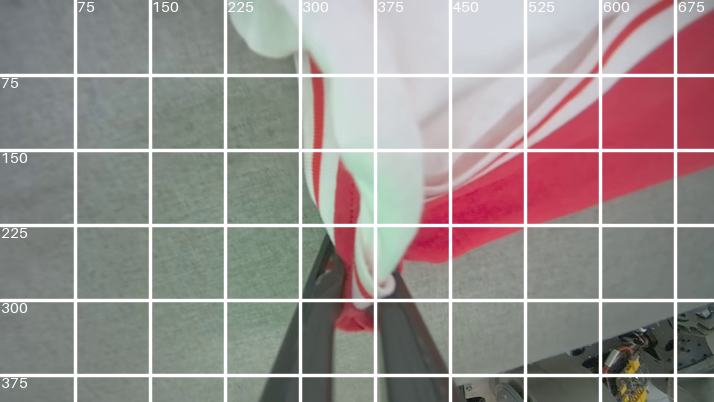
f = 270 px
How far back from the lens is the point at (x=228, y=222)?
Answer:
4.2 inches
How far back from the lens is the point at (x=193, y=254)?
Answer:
4.4 inches
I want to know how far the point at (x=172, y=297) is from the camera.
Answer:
4.6 inches
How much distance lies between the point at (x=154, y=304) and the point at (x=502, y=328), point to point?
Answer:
6.5 inches
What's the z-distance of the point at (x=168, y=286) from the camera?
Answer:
4.6 inches
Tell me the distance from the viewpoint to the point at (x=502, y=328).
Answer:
5.4 inches
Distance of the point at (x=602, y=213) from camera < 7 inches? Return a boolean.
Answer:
True
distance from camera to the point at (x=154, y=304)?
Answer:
4.7 inches
